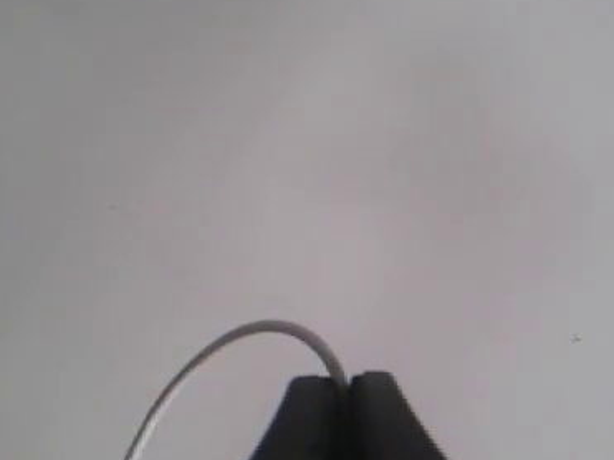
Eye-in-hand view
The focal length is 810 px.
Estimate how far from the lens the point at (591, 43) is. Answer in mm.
453 mm.
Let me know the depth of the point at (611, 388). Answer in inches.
18.8 in.
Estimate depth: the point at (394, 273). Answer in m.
0.528 m.
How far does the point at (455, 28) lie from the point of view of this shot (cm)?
48.6 cm.
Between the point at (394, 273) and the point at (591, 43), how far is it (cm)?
18.4 cm.
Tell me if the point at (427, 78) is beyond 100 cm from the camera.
No.
